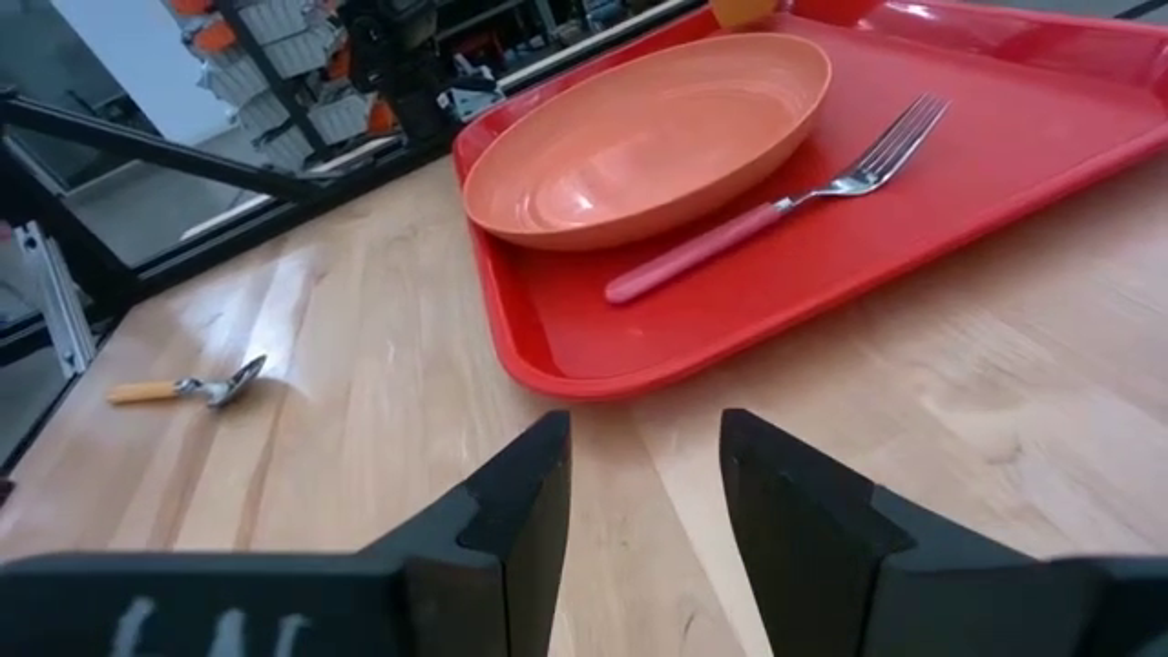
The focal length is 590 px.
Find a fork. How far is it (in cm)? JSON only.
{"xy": [865, 176], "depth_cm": 30.3}
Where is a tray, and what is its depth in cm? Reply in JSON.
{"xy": [1052, 81], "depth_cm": 31.2}
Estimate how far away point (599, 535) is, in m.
0.212
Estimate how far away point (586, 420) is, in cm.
25.6
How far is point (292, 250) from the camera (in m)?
0.545
